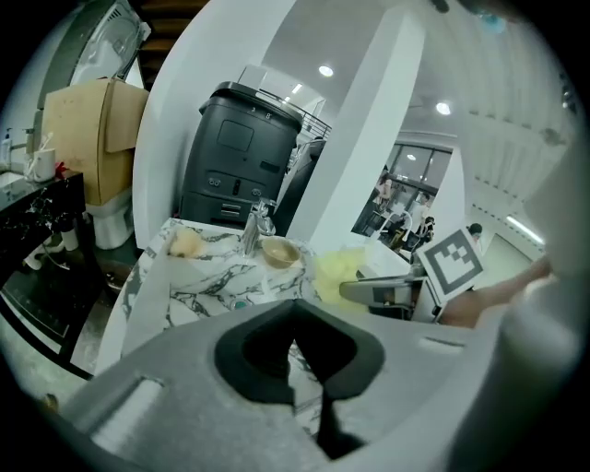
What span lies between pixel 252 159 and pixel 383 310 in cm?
77.3

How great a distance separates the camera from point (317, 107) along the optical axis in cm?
372.3

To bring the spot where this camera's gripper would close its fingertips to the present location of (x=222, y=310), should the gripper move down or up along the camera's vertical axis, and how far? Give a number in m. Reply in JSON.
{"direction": "down", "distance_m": 0.159}

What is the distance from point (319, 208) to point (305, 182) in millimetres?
496

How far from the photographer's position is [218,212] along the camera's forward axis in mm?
708

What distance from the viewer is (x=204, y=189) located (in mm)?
625

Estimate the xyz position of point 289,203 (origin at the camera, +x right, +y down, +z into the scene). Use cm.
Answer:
(-3.7, -24.9, 115.5)

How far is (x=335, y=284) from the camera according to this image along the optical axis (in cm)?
20.2

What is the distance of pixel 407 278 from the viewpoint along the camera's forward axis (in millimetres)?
137

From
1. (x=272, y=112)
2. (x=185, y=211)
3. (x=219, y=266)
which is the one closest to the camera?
(x=219, y=266)

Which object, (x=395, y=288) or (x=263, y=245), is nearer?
(x=395, y=288)

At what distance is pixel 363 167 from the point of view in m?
0.513

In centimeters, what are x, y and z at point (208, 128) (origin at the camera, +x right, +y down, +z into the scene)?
(-40.4, -49.3, 50.4)

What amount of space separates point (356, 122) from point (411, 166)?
5687 millimetres

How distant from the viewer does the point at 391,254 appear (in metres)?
0.926

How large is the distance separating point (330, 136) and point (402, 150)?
6071 millimetres

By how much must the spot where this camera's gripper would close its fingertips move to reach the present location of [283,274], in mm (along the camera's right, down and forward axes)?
(-42, 75, 309)

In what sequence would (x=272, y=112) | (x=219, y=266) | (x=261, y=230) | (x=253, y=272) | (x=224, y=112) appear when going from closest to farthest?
(x=261, y=230), (x=219, y=266), (x=253, y=272), (x=224, y=112), (x=272, y=112)

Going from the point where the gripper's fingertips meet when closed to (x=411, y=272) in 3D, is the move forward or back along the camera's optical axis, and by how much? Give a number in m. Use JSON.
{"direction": "forward", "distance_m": 0.033}

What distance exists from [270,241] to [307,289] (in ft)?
0.636

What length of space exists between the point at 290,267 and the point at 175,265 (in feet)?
1.019

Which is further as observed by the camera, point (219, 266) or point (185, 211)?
point (185, 211)

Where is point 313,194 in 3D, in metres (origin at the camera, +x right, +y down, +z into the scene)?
(0.095, -0.184, 0.661)

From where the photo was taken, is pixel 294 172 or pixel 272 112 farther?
pixel 294 172

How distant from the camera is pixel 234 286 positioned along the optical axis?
0.370m

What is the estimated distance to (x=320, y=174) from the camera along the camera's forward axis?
63.8 centimetres

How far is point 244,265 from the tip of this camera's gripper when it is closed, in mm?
277
